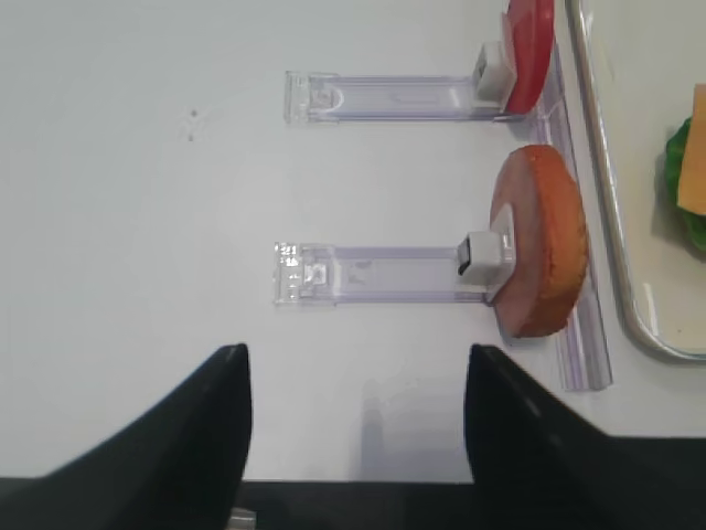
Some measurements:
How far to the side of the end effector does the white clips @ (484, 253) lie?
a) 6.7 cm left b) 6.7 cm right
b)
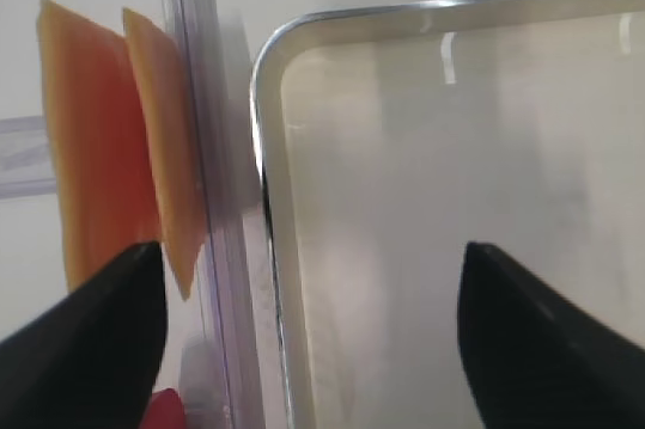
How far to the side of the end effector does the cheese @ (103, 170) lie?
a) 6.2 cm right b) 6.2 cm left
b)
